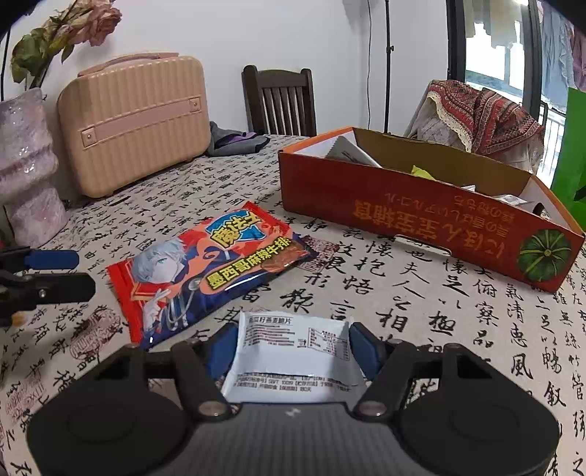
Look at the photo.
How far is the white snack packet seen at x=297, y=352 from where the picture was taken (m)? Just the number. 0.124
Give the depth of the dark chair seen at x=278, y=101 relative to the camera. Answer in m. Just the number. 0.912
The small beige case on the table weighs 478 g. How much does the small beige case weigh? The small beige case weighs 478 g.
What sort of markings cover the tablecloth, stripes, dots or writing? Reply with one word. Writing
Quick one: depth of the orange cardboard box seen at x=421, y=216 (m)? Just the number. 0.231
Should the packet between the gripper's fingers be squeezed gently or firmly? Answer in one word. Gently
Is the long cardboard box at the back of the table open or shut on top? Open on top
